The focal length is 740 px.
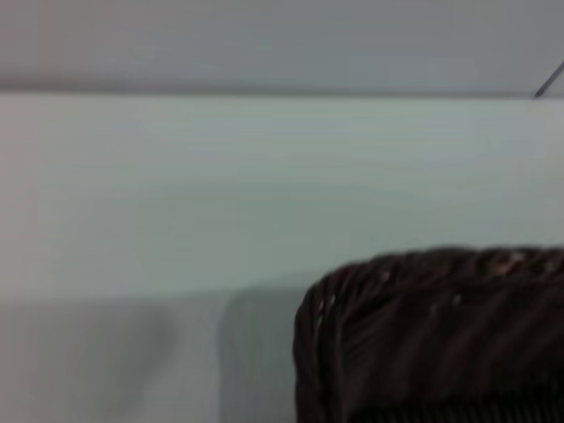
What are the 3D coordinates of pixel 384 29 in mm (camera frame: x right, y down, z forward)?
(60, -106, 437)

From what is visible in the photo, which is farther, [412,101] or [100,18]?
[412,101]

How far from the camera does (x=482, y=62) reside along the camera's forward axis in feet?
1.584

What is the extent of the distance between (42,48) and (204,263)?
155 mm

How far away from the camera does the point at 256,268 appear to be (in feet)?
1.459

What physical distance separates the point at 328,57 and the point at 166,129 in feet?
0.373

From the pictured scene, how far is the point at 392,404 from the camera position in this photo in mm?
412

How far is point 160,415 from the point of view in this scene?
389 mm

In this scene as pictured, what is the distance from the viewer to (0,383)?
1.245 feet

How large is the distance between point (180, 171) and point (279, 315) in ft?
0.367

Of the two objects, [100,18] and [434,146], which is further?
[434,146]

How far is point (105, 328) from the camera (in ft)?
1.333

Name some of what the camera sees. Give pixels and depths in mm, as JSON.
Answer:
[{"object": "brown basket", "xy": [491, 385], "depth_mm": 424}]

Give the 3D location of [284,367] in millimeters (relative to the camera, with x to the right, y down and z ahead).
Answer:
(1, 88, 419)

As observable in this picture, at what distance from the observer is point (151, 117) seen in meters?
0.482

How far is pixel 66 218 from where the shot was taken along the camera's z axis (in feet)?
1.427

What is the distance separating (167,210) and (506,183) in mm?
228
